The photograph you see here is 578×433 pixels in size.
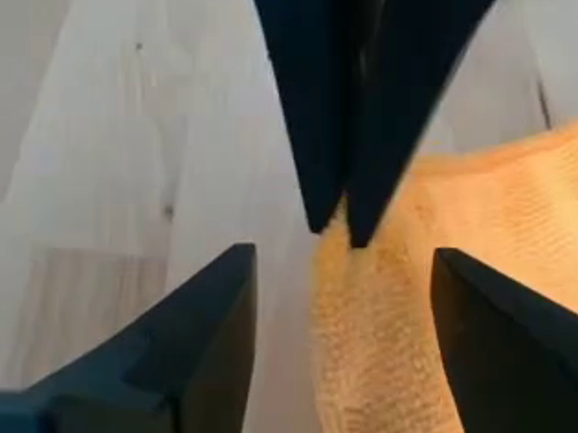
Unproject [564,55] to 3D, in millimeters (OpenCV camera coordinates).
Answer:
(120, -70, 253)

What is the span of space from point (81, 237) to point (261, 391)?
6.2 cm

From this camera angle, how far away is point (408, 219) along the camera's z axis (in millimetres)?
180

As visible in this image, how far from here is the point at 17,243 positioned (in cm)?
15.5

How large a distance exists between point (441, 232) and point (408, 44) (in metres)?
0.10

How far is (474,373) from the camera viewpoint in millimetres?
88

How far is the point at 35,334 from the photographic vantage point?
0.14 meters

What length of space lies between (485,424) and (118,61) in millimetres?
162

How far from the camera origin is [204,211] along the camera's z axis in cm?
17.2

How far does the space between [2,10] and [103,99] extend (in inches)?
2.08

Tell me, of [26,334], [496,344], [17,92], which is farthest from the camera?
[17,92]

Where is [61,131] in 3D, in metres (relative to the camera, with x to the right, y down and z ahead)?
(-0.068, -0.026, 0.177)

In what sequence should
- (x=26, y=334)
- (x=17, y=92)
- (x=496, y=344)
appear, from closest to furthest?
(x=496, y=344)
(x=26, y=334)
(x=17, y=92)

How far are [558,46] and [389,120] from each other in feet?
0.67

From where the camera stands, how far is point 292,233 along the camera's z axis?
174 millimetres

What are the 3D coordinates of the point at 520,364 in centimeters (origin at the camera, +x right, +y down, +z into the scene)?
(2.9, 1.8, 7.5)

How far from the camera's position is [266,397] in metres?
0.15

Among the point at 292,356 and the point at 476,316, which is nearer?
the point at 476,316

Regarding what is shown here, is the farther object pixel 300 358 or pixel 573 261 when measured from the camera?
pixel 573 261

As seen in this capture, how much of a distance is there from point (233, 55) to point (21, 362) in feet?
0.40

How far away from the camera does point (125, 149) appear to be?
7.01 inches

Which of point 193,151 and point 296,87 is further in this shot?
point 193,151

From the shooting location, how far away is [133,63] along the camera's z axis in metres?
0.20
